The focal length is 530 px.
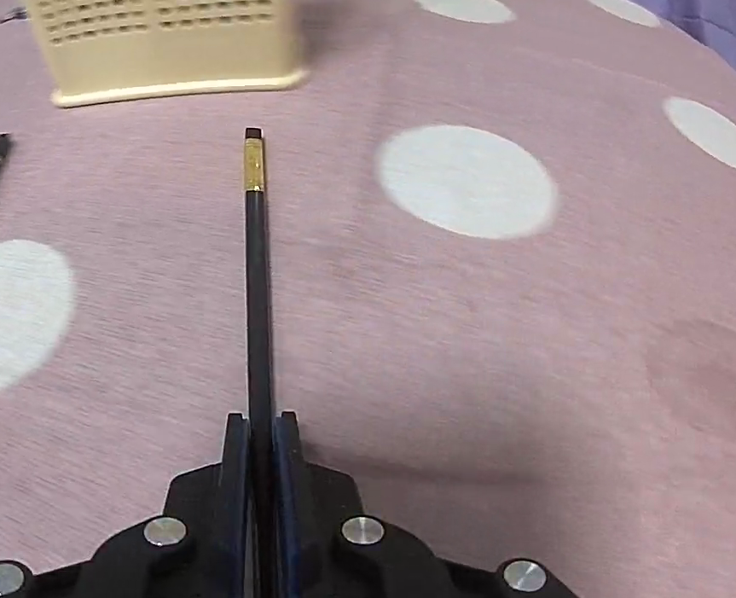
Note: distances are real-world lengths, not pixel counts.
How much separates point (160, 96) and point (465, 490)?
0.220 m

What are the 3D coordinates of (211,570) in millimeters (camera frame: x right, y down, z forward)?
(-22, 41, 69)

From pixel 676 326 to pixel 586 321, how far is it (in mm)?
39

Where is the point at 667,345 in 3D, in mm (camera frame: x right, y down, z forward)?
(104, 15, 158)

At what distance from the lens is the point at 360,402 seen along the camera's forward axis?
13.9 centimetres

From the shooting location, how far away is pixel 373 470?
12.7 cm

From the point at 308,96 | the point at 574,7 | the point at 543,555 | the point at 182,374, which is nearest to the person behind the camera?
the point at 543,555

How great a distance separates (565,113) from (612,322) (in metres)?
0.129

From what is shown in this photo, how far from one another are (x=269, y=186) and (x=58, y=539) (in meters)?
0.140

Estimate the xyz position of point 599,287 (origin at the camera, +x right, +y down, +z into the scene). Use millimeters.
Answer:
(82, -4, 172)

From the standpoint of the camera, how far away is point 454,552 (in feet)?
0.379

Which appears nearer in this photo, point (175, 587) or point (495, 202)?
point (175, 587)

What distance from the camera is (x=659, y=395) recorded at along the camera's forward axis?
14.6 cm

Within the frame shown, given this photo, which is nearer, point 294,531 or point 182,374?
point 294,531

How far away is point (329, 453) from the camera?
129 millimetres

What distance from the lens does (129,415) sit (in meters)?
0.130

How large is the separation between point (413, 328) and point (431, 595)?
97mm

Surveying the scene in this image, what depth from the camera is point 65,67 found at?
211 millimetres

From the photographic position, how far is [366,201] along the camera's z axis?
18.8 cm

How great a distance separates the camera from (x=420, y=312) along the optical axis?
159 mm

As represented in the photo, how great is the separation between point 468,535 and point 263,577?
5.0 centimetres

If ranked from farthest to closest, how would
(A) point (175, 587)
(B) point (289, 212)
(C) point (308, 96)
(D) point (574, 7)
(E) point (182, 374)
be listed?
(D) point (574, 7), (C) point (308, 96), (B) point (289, 212), (E) point (182, 374), (A) point (175, 587)

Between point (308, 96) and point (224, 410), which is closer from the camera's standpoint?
point (224, 410)
